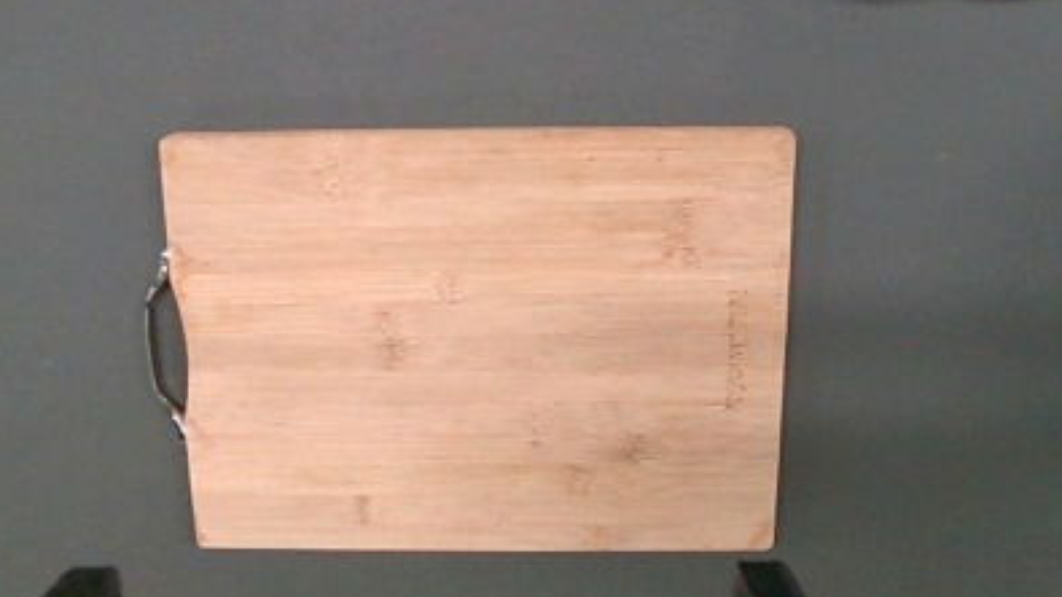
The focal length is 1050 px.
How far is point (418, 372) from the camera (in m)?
0.571
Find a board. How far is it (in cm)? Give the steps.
Pixel: (469, 340)
Opposite edges: (186, 338), (783, 338)
Size in pixels = 783 − 186 = 597 px
Real size ≈ 32.4 cm
Depth = focal length × real size / size in pixels = 1050 × 32.4 / 597 = 57.0 cm
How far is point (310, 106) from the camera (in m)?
0.550
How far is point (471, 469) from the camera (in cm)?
58.4
